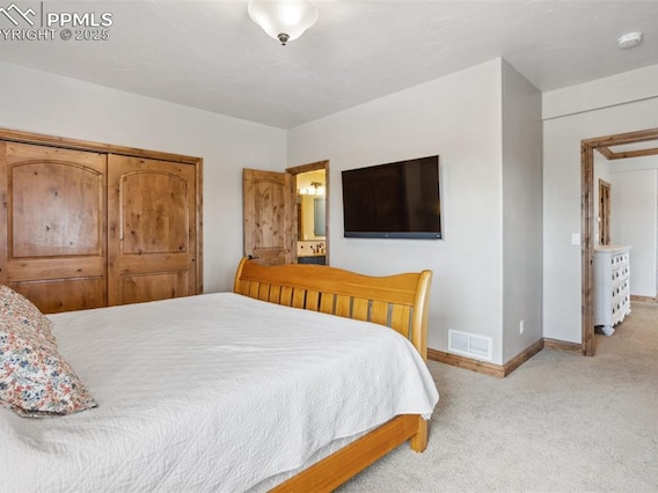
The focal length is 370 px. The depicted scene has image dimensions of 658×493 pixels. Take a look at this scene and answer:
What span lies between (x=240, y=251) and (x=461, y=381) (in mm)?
2847

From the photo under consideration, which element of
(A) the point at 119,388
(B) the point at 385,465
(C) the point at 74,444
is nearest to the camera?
(C) the point at 74,444

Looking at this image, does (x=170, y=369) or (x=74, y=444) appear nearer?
(x=74, y=444)

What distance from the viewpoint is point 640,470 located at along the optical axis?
180 cm

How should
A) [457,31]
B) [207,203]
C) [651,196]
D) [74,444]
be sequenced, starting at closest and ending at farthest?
[74,444]
[457,31]
[207,203]
[651,196]

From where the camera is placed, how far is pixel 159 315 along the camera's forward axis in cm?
228

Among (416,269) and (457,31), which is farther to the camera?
(416,269)

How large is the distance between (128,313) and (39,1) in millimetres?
1950

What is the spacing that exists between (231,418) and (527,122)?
11.7ft

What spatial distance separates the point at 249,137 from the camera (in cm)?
463

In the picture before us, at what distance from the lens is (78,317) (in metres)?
2.20

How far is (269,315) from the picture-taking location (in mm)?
2207

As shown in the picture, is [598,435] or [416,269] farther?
[416,269]

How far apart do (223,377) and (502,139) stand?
2.82 meters

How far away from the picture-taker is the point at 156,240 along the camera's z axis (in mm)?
3894

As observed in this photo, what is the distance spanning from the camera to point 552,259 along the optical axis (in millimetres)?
3701

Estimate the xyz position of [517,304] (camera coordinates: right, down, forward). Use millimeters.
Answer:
(1665, 517, 3263)

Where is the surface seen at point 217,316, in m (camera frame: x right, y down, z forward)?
(-0.66, 0.42, 2.24)

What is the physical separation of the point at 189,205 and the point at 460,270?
9.48ft

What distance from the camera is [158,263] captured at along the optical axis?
3.90 metres

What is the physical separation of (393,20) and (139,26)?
5.51 feet

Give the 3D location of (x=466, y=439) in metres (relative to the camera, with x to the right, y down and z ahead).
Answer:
(0.78, 1.10, 2.11)

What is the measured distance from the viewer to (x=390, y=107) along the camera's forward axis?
379 centimetres
